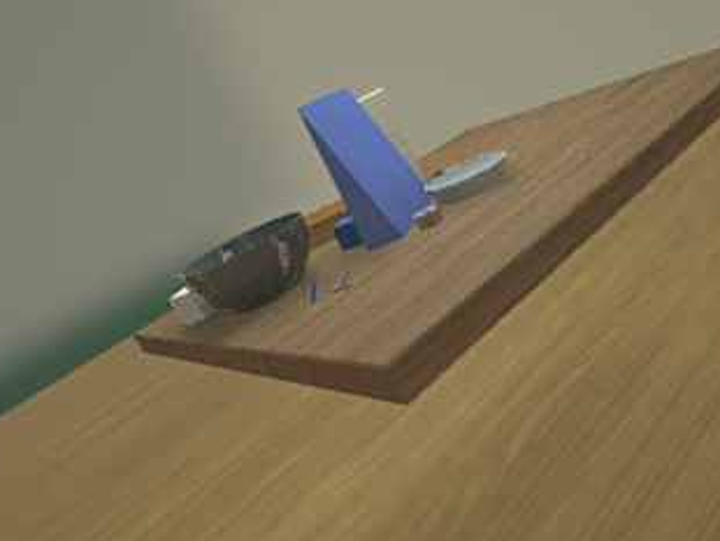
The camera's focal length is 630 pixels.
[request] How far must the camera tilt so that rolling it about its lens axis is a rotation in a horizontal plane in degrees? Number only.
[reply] 76
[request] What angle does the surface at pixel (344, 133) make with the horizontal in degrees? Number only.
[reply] 75
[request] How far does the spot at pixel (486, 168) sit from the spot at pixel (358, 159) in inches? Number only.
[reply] 6
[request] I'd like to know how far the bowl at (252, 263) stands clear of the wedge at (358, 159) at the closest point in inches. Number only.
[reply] 2
